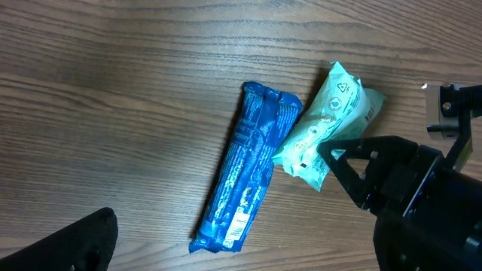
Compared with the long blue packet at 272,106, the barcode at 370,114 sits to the right in the photo.
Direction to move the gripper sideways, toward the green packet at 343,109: right.
